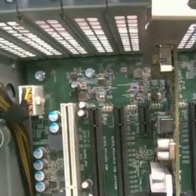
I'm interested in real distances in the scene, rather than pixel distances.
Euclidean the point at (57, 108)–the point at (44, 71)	32 millimeters
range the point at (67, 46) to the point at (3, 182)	108 millimeters
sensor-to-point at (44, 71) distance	247 millimeters
